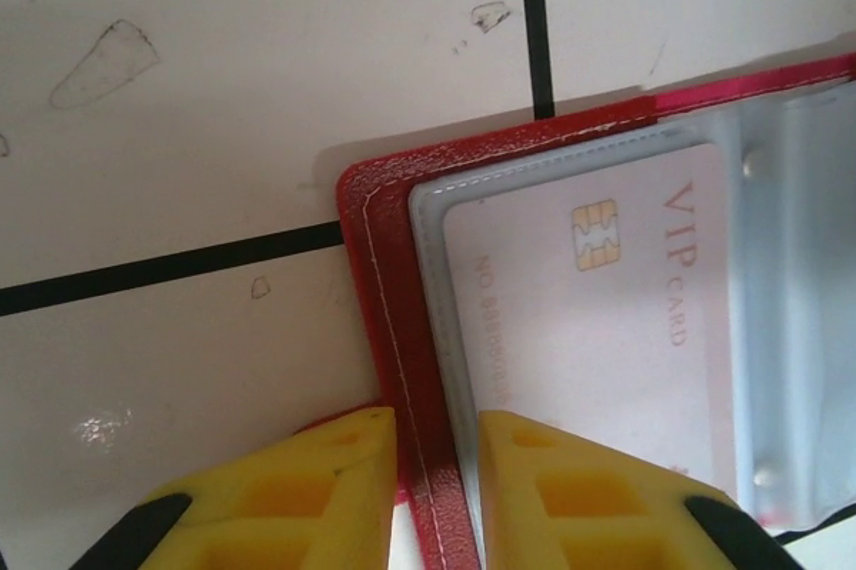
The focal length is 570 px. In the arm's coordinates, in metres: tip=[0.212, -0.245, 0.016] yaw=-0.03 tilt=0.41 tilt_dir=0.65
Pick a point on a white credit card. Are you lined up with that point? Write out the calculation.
White credit card: pixel (589, 276)
Spot straight below the gripper: (429, 424)
Error right in the image ~ 0.028 m
Error up in the image ~ 0.025 m
Image right, in the arm's axes = (cos(yaw), sin(yaw)) = (cos(-0.03), sin(-0.03)) = (1.000, -0.030)
Image up, in the arm's axes = (-sin(yaw), cos(yaw)) = (0.030, 1.000)
Move = error right * image right + error up * image up = 0.028 * (1.000, -0.030) + 0.025 * (0.030, 1.000) = (0.029, 0.024) m
New position = tip + move = (0.212, -0.245) + (0.029, 0.024) = (0.241, -0.221) m
Length of the move = sqrt(0.029**2 + 0.024**2) = 0.038 m
Lined up (within 0.02 m)? 0.038 >= 0.02, so no
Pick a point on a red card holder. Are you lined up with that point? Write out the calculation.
Red card holder: pixel (372, 190)
Spot straight below the gripper: (429, 424)
Error right in the image ~ -0.008 m
Error up in the image ~ 0.041 m
Image right, in the arm's axes = (cos(yaw), sin(yaw)) = (cos(-0.03), sin(-0.03)) = (1.000, -0.030)
Image up, in the arm's axes = (-sin(yaw), cos(yaw)) = (0.030, 1.000)
Move = error right * image right + error up * image up = -0.008 * (1.000, -0.030) + 0.041 * (0.030, 1.000) = (-0.007, 0.041) m
New position = tip + move = (0.212, -0.245) + (-0.007, 0.041) = (0.205, -0.204) m
Length of the move = sqrt((-0.007)**2 + 0.041**2) = 0.042 m
Lined up (within 0.02 m)? 0.042 >= 0.02, so no
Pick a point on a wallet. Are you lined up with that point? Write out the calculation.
Wallet: pixel (649, 276)
Spot straight below the gripper: (429, 424)
Error right in the image ~ 0.040 m
Error up in the image ~ 0.024 m
Image right, in the arm's axes = (cos(yaw), sin(yaw)) = (cos(-0.03), sin(-0.03)) = (1.000, -0.030)
Image up, in the arm's axes = (-sin(yaw), cos(yaw)) = (0.030, 1.000)
Move = error right * image right + error up * image up = 0.040 * (1.000, -0.030) + 0.024 * (0.030, 1.000) = (0.041, 0.023) m
New position = tip + move = (0.212, -0.245) + (0.041, 0.023) = (0.253, -0.222) m
Length of the move = sqrt(0.041**2 + 0.023**2) = 0.047 m
Lined up (within 0.02 m)? 0.047 >= 0.02, so no
